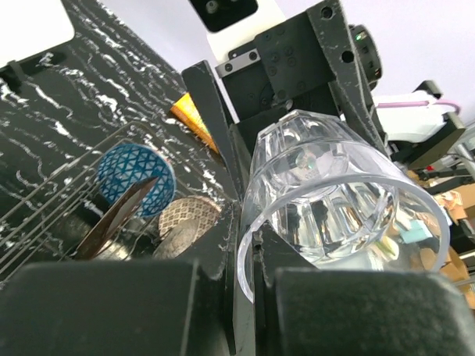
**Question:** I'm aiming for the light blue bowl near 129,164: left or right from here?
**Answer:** left

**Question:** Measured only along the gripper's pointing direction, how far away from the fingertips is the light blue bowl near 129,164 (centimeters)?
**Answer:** The light blue bowl near 129,164: 22.0 centimeters.

